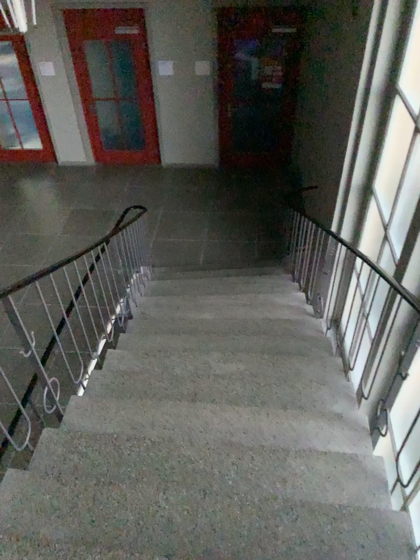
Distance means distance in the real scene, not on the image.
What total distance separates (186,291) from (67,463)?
108 inches

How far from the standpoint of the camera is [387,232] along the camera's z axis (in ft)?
11.3

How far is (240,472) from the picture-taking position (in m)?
2.06

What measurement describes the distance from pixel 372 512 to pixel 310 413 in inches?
29.3

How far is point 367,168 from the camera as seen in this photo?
153 inches

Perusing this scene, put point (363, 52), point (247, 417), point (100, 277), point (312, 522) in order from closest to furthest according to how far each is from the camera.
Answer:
point (312, 522), point (247, 417), point (100, 277), point (363, 52)

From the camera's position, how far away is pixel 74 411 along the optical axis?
250 cm

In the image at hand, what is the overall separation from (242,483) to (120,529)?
54 cm

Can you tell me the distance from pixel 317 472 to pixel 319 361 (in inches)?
48.4

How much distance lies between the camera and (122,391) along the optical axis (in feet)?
9.01

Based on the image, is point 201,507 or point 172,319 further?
point 172,319

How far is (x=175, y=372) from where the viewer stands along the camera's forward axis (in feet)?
9.92

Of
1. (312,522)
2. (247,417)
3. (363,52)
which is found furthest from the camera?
(363,52)

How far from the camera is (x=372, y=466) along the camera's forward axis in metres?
2.11

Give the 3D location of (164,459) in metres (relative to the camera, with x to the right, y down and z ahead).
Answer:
(-0.21, 0.85, 2.12)

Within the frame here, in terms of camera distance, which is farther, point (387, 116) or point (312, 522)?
point (387, 116)

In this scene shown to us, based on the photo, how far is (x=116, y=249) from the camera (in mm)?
3744

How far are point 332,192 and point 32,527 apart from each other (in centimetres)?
416

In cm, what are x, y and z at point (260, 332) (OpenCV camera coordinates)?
(41, 47, 371)

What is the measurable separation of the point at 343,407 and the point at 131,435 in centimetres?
119

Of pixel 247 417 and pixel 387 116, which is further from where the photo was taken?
pixel 387 116

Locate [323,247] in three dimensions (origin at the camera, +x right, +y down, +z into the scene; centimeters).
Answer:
(95, -22, 386)

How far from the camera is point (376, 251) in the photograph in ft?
11.8
